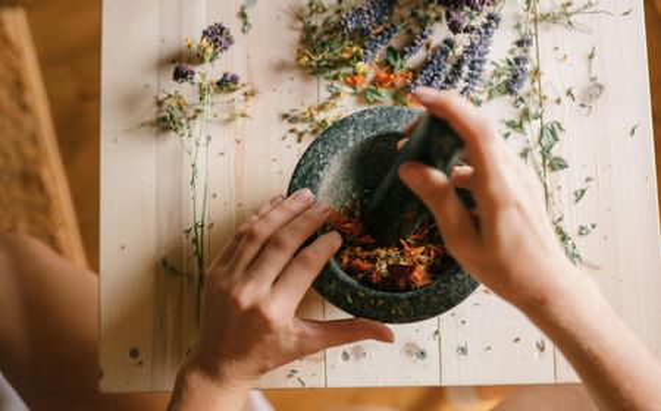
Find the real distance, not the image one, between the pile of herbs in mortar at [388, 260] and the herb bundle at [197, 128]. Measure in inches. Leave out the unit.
8.4

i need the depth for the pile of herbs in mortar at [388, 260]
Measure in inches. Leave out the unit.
32.0

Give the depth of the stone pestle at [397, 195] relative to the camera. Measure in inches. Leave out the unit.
29.4

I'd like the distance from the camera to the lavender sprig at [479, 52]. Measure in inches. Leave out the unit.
35.2

